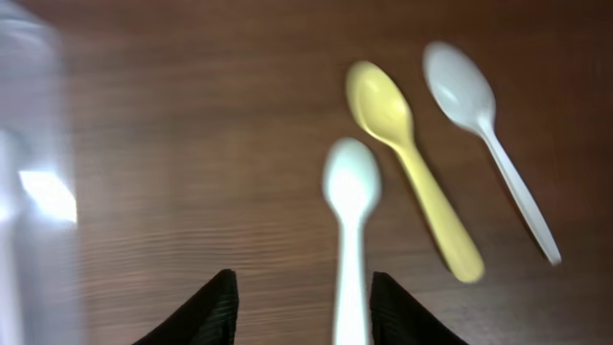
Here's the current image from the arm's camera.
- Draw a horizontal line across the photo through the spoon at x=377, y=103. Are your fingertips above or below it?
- Below.
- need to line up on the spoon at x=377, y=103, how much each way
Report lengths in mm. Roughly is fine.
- 49 millimetres right and 26 millimetres up.
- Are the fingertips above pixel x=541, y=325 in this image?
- Yes.
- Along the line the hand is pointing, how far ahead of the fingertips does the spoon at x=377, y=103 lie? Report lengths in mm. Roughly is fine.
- 137 millimetres.
